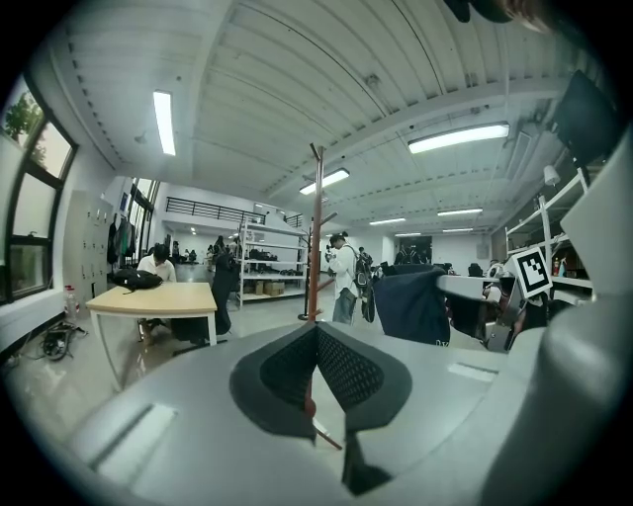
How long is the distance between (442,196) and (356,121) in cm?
332.3

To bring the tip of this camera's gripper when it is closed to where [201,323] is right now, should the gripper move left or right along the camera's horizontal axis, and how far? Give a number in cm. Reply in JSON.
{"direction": "left", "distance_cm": 107.7}

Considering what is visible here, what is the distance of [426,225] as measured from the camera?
4.927 metres

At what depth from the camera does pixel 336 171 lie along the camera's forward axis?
221.1 cm

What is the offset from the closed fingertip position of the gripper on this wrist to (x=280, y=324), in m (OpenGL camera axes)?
(-0.639, -1.202, -2.278)

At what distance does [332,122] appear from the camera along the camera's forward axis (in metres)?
1.565

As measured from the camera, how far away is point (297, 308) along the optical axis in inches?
128.12

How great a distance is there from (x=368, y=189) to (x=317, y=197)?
3363 millimetres

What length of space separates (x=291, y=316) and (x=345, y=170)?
9.243 feet

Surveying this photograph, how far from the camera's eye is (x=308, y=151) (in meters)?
2.206

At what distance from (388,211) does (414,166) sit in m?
2.685

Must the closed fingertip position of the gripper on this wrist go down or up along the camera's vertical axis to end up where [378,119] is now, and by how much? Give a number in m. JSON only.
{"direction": "up", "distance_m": 1.727}

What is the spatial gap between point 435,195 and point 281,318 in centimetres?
476.6

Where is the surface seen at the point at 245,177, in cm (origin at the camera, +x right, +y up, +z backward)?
(-162.6, 171.1, -301.8)

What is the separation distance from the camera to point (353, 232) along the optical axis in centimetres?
577.7

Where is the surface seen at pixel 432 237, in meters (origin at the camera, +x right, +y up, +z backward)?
(4.645, 0.580, -5.116)

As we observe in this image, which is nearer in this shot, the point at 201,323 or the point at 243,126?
the point at 201,323

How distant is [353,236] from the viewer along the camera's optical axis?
18.973 ft

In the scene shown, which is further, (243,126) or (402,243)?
(402,243)

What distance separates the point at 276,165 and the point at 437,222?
585.6cm

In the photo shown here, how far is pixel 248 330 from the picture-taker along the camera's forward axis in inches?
80.14

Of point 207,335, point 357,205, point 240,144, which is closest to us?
point 207,335

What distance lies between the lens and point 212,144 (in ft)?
6.009

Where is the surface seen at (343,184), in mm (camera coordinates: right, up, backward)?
(628, 1600, -3309)

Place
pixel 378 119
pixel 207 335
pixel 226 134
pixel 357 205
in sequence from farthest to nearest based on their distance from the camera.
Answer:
pixel 357 205
pixel 226 134
pixel 378 119
pixel 207 335

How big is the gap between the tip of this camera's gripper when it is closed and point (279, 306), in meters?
3.481

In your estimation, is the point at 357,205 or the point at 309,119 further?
the point at 357,205
